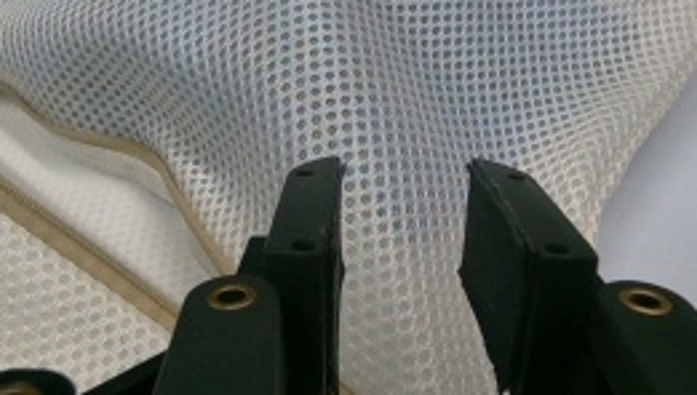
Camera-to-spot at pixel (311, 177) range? Looks like 9.9 centimeters.
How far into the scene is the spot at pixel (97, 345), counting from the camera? That's 16.1 centimeters.
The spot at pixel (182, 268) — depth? Looks like 17.6 centimeters.
